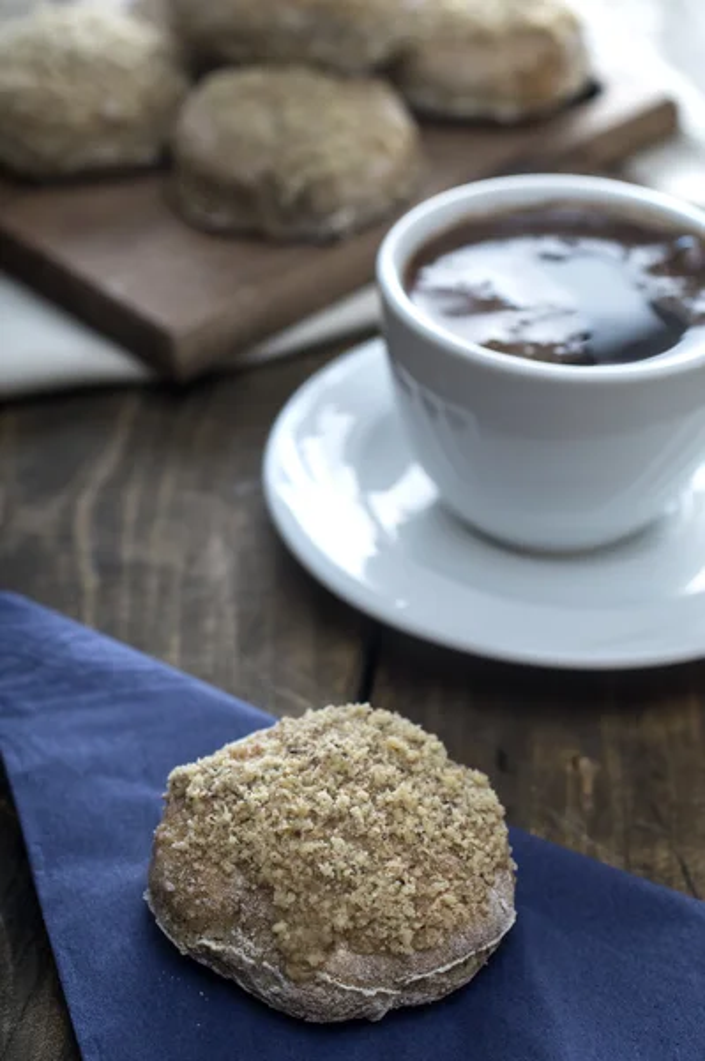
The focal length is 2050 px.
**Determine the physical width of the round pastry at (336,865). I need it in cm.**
7.0

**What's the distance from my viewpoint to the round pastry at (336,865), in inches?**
15.5

